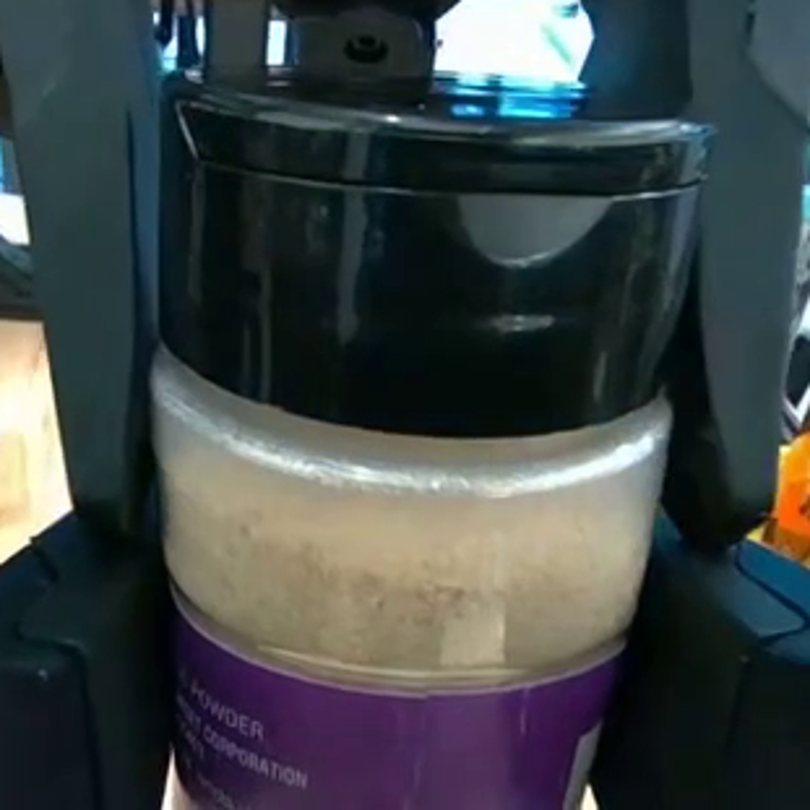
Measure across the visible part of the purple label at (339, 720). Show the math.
True size: about 3.6 cm
Opposite edges: (176, 701), (587, 750)
Apparent size = sqrt((587 - 176)^2 + (750 - 701)^2) = 414 px
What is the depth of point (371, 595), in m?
0.062
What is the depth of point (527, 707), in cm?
6.6
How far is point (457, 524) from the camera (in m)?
0.060
